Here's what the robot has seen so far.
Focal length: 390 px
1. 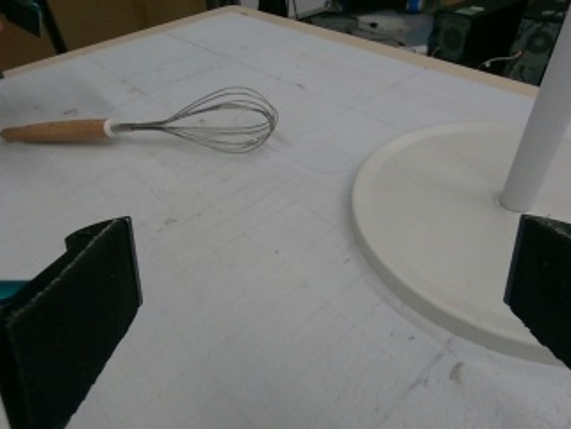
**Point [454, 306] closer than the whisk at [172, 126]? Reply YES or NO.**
YES.

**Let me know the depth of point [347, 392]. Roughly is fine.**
About 180 mm.

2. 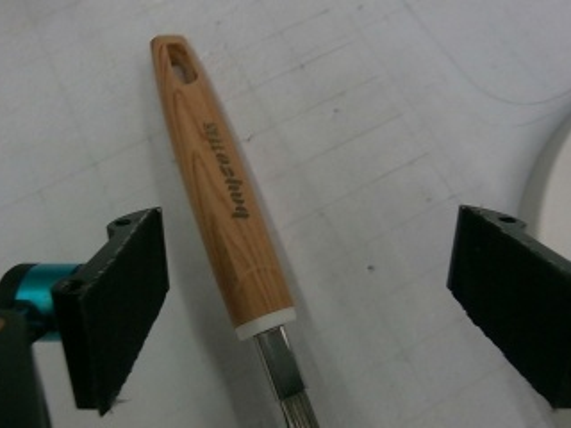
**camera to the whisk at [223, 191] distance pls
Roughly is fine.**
About 126 mm.

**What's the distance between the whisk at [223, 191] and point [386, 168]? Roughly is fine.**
About 66 mm.

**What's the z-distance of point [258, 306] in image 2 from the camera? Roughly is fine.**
About 114 mm.

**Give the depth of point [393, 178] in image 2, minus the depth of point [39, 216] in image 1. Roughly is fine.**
-137 mm.

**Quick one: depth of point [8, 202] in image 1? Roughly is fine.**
About 305 mm.

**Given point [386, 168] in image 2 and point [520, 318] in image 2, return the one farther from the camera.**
Point [386, 168] in image 2.

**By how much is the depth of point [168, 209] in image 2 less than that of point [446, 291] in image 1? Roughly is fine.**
56 mm.

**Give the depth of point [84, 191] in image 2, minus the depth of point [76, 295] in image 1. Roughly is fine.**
81 mm.

